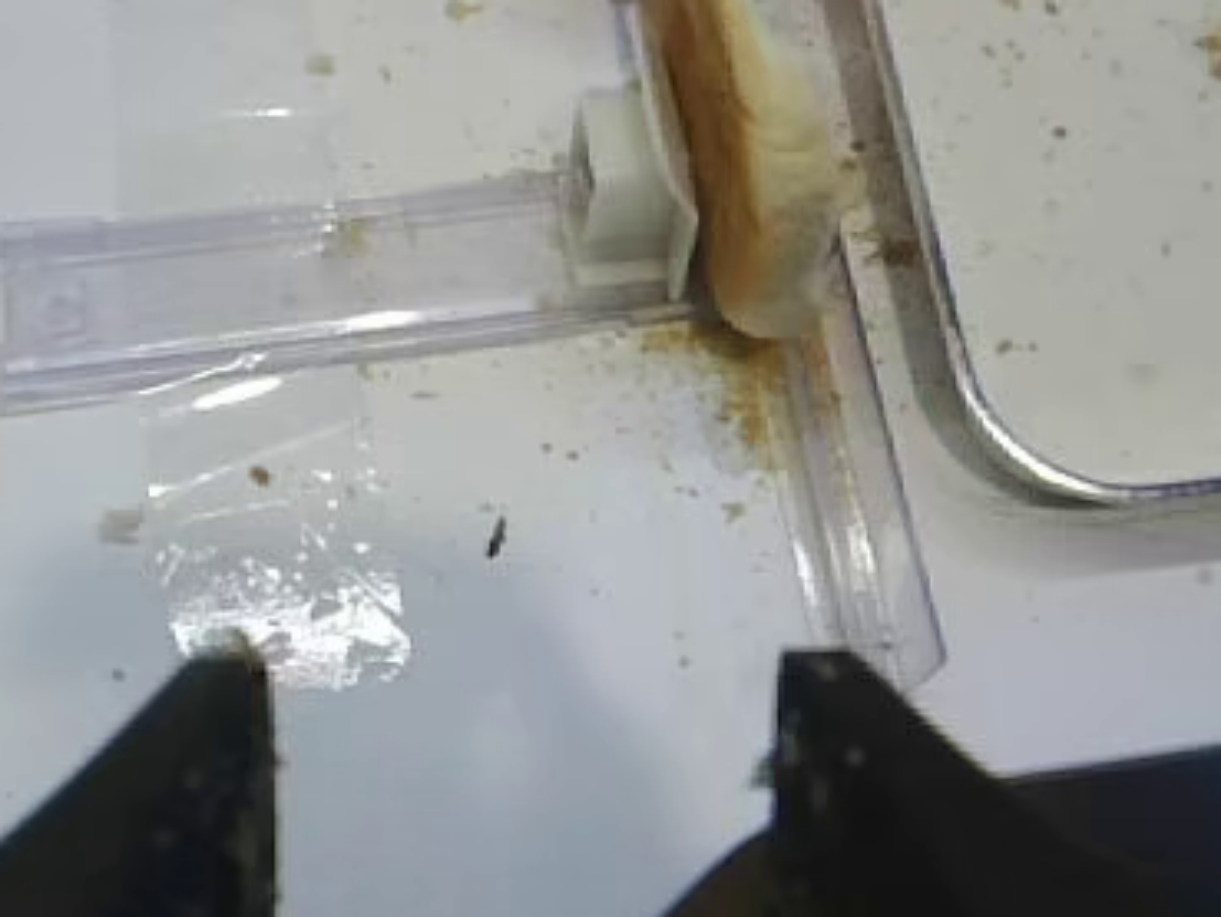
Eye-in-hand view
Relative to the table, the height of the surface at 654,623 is 0.0 cm.
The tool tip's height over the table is 18.3 cm.
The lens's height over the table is 30.6 cm.
